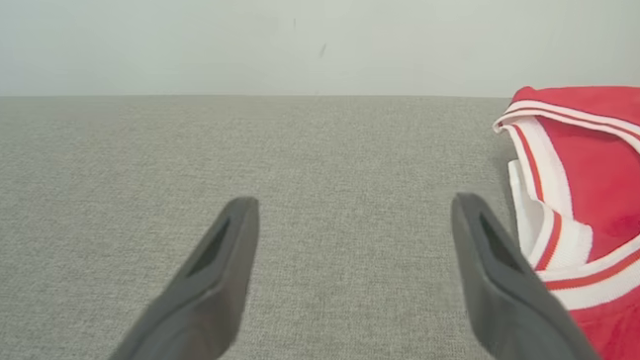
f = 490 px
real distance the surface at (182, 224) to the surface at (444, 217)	149mm.
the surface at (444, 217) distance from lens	281mm.
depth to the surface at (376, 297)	234mm.
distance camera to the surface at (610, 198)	211mm.
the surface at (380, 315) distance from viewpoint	226mm.
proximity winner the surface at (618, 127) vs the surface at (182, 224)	The surface at (618, 127).
